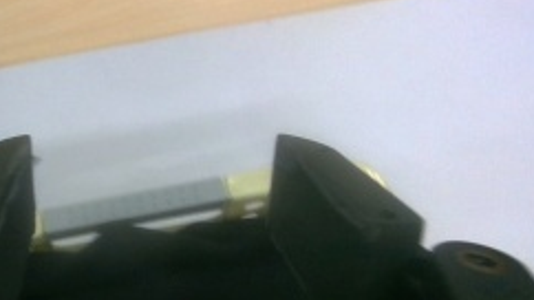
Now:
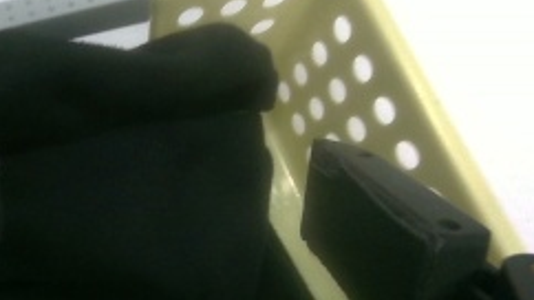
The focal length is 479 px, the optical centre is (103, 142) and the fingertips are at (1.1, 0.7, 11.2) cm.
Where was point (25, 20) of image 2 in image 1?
[137, 213]
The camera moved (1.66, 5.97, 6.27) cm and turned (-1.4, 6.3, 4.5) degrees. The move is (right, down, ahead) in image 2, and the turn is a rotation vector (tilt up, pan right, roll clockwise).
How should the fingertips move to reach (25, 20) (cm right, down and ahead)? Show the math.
Match in image 1: (137, 213)
Lens distortion: small
With the camera's turn undone = (137, 213) rotated by (1.4, -6.3, -4.5) degrees = (89, 200)
Parallax in y = 200 − 20 = 180 px
Pixels from centre = 200 − 142 = 58 px
Depth = (focal length × move down − pixels from centre × move ahead) / parallax = (479 × 5.97 − 58 × 6.27) / 180 = (2859.63 − 363.66) / 180 = 2495.97 / 180 = 13.9 cm
Right of the camera = (x − centre x) × depth / focal length = (25 − 103) × 13.9 / 479 = -2.3 cm
Down from the camera = (y − centre y) × depth / focal length = (20 − 142) × 13.9 / 479 = -3.5 cm
Offset = (right, down, depth) − fingertips = (-2.3, -3.5, 13.9) − (1.1, 0.7, 11.2) = (-3.4, -4.2, 2.7) cm
Would closing now pinch that exact spot? no
